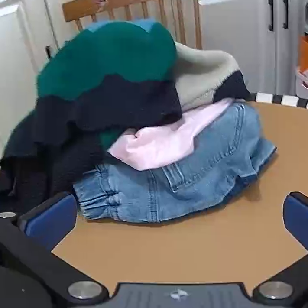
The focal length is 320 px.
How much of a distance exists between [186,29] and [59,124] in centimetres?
76.3

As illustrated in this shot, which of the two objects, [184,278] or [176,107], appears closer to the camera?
[184,278]

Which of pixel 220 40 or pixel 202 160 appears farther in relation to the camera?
pixel 220 40

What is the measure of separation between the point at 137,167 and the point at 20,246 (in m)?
0.29

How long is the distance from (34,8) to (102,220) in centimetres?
86.8

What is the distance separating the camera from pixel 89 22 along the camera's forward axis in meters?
0.94

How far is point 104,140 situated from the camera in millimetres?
391

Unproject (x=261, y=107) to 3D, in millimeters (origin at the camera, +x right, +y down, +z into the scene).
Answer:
(177, -76, 511)

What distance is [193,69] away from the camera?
1.399ft

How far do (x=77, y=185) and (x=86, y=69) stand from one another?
0.16m

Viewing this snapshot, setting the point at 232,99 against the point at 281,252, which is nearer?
the point at 281,252

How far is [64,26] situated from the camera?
1017 mm

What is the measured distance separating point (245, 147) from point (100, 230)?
199 mm

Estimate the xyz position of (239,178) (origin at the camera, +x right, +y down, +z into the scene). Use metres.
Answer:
(0.099, 0.029, 0.365)

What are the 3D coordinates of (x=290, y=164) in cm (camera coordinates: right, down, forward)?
(18.0, 1.7, 40.1)

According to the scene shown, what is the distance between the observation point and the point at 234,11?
1.10m

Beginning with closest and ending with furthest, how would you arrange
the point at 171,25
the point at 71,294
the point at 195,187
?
1. the point at 71,294
2. the point at 195,187
3. the point at 171,25

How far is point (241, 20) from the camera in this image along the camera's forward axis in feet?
3.68

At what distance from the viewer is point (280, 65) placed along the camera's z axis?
127.2 centimetres

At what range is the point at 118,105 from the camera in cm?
39.6

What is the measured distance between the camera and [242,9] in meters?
1.10

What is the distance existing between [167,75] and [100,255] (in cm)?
24.6

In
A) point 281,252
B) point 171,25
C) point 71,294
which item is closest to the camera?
point 71,294
